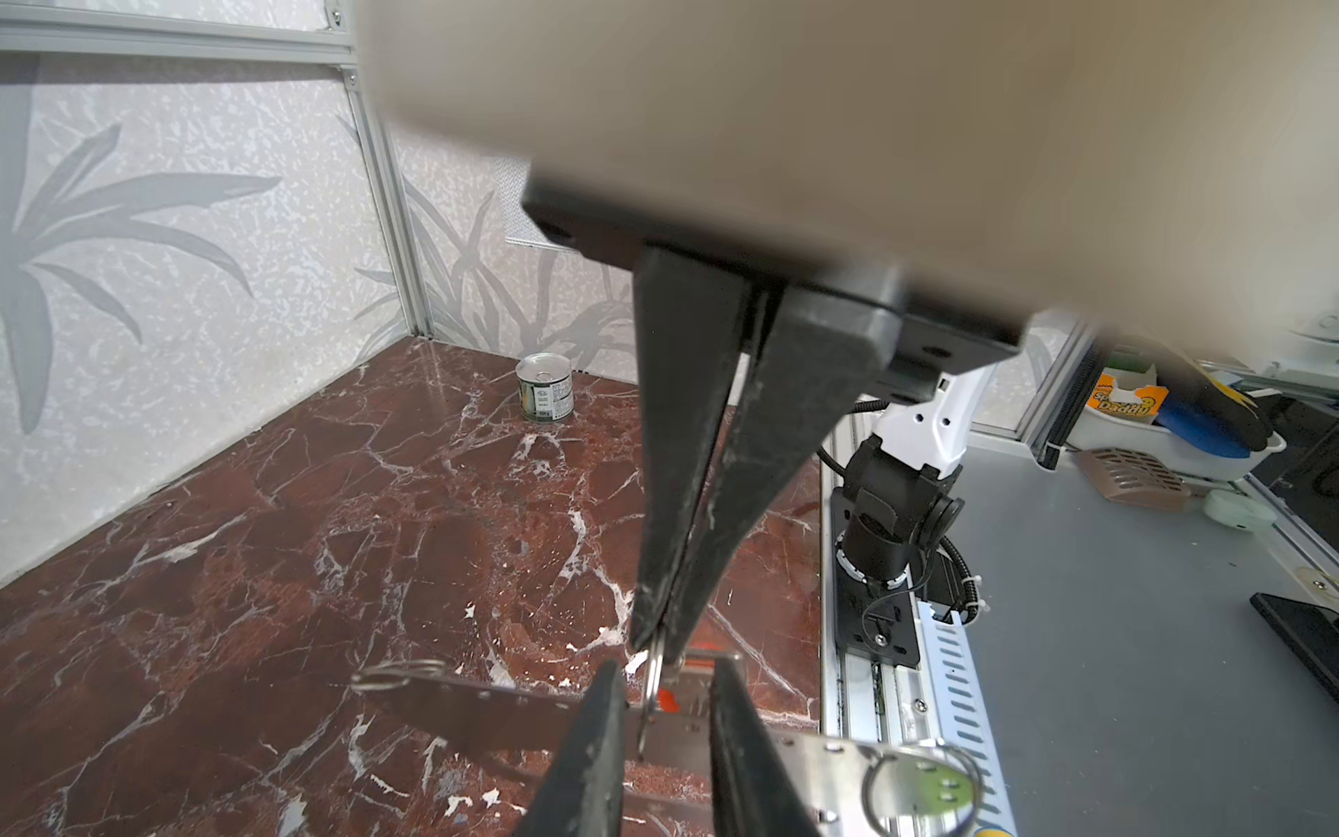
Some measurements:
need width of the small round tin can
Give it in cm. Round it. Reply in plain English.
The small round tin can is approximately 7 centimetres in width.
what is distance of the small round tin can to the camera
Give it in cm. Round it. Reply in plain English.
The photo places the small round tin can at a depth of 64 centimetres.
